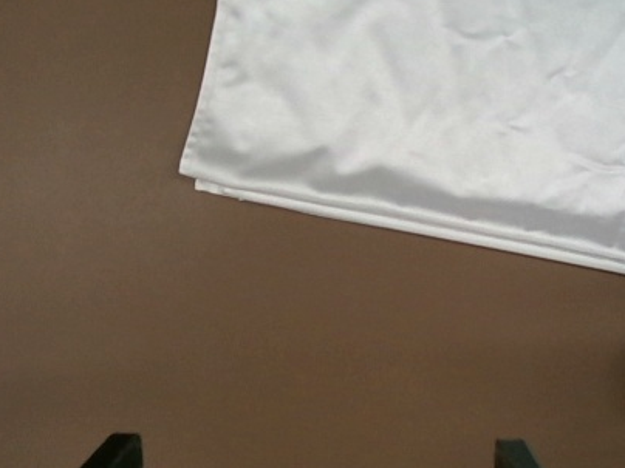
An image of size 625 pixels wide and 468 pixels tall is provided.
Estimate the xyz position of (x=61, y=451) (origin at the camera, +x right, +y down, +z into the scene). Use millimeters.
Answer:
(-255, 223, 626)

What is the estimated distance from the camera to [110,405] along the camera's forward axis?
24.44 inches

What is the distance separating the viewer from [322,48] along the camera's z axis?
59.4cm

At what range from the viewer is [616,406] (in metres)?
0.58

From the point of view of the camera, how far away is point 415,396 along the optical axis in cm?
59.6

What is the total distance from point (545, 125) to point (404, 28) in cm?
16.9

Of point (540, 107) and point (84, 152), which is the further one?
point (84, 152)

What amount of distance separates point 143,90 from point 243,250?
18.9 centimetres

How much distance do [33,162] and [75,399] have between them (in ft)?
0.80

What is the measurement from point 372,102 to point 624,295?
1.044 ft

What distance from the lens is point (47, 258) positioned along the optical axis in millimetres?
622

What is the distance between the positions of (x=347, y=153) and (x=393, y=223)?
8.2 centimetres

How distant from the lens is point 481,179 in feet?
1.91

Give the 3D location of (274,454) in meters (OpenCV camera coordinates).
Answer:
(-0.038, 0.224, 0.609)

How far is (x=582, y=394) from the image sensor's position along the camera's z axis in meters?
0.58

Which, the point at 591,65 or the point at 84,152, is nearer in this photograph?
the point at 591,65

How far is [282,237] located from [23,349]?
0.29 meters

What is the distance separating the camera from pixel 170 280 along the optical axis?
61.3 centimetres

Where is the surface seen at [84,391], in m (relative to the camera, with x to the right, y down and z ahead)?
(-0.230, 0.160, 0.623)

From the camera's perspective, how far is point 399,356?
59.6cm

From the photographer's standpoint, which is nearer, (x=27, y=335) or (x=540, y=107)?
(x=540, y=107)
